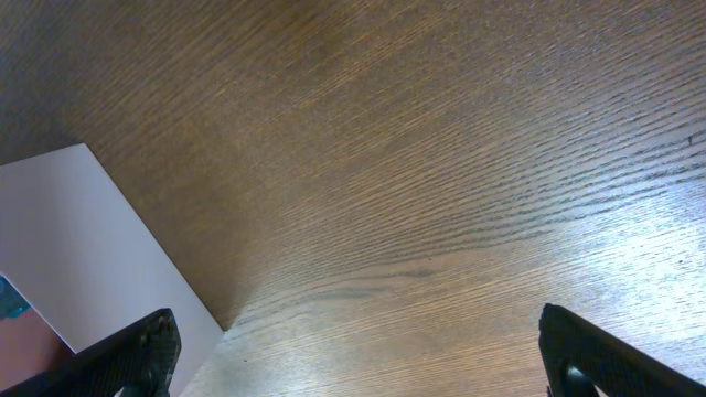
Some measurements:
What is the true 3D distance from point (504, 119) to point (471, 160)?
=> About 2.8 cm
Let me know the depth of point (281, 149).
=> About 23.1 cm
Quick one: point (460, 299) or point (504, 119), which is farther out from the camera?
=> Point (460, 299)
Would you say point (384, 294) sits under 10 cm away from the camera? Yes or no?
=> No
Would you say point (51, 291) lies more than 40 cm from where the camera is? Yes or no?
=> No
Please compute the straight-line distance between point (51, 291) and point (384, 294).
=> About 20.9 cm
Would you say point (217, 254) sits under 40 cm away from the camera? Yes or no?
=> Yes
